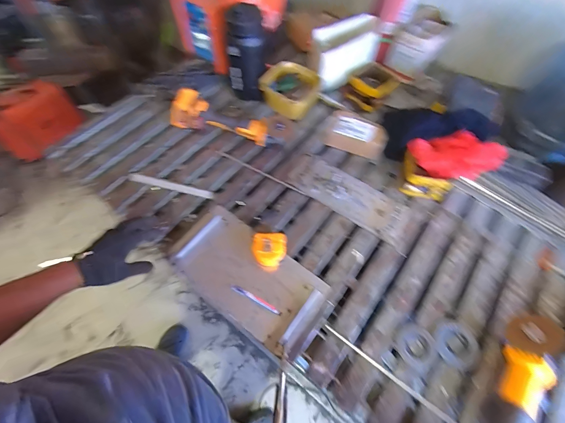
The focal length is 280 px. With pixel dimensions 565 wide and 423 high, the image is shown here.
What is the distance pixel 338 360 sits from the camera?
615mm

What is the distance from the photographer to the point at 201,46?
1.076 m

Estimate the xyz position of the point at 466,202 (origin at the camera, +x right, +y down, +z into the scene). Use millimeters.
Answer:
(537, -27, 825)

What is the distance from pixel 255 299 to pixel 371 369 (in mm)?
298

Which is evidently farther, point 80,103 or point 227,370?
point 80,103

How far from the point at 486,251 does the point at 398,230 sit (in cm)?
23.3

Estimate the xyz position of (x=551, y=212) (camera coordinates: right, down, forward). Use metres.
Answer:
(0.734, 0.004, 0.769)

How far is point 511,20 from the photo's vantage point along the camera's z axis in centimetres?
98.3

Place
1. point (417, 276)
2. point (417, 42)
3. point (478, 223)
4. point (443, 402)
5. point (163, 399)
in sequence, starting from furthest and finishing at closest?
point (417, 42)
point (478, 223)
point (417, 276)
point (443, 402)
point (163, 399)

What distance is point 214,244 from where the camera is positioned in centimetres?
74.0

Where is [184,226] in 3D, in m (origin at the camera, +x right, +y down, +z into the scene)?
(-0.266, 0.042, 0.766)

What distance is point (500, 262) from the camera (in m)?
0.738

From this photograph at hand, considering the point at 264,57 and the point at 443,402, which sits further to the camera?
the point at 264,57

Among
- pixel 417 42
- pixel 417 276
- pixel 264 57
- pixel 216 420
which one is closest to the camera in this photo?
pixel 216 420

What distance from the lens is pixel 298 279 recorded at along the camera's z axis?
2.270ft

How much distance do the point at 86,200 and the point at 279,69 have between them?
151.4 centimetres

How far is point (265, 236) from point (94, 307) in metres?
1.235

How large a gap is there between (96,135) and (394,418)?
1113 mm

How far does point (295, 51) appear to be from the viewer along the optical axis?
1.245 meters

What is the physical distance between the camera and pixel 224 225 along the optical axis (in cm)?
75.6

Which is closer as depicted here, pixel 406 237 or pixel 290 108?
pixel 406 237

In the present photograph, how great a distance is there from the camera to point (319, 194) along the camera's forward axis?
0.817 meters

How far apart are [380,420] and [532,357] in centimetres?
33.1
